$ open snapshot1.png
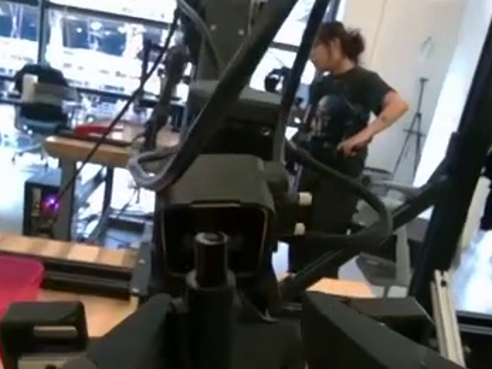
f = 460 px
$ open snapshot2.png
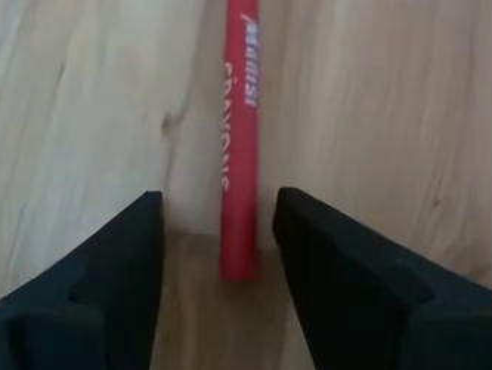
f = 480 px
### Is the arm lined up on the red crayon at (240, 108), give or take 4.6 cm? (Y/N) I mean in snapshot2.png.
Y.

